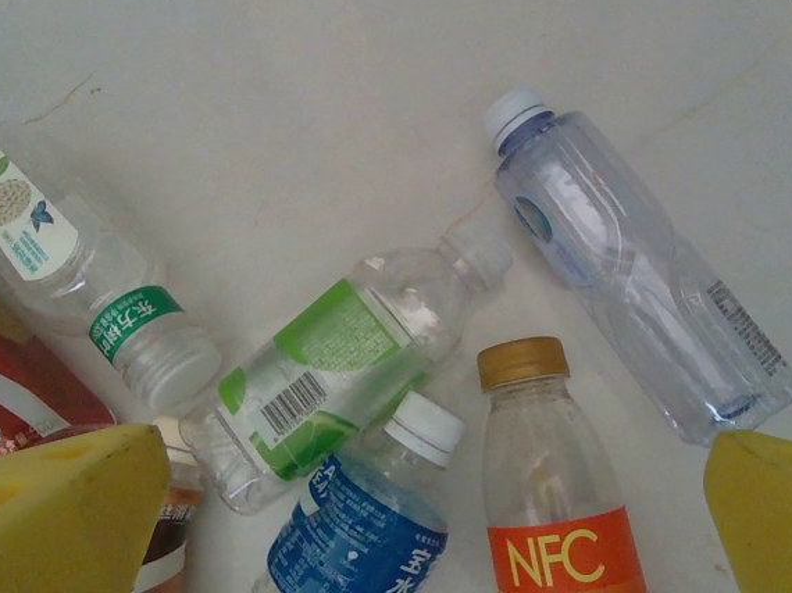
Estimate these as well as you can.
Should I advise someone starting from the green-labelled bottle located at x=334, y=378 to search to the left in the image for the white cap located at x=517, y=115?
No.
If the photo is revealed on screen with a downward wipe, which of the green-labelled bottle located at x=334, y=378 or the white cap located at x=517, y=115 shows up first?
The white cap.
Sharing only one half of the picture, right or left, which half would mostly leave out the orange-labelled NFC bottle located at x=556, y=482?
Left.
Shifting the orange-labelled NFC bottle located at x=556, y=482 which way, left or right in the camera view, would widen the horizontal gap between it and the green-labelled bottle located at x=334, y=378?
Right.
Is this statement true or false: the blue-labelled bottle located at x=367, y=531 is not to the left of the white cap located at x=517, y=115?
False.
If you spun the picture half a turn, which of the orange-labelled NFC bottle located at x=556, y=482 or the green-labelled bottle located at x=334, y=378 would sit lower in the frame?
The green-labelled bottle.
